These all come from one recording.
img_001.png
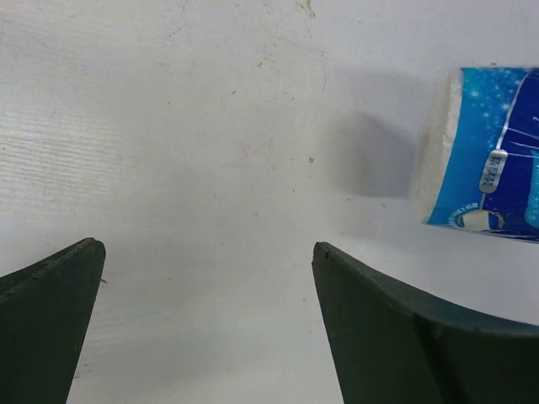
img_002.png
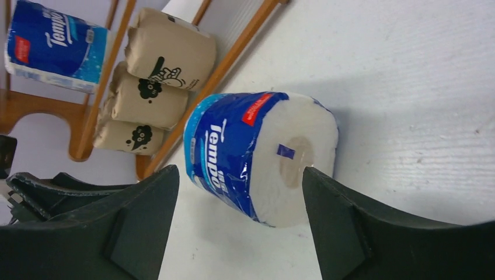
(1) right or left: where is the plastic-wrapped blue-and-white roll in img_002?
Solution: left
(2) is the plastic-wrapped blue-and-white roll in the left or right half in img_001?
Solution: right
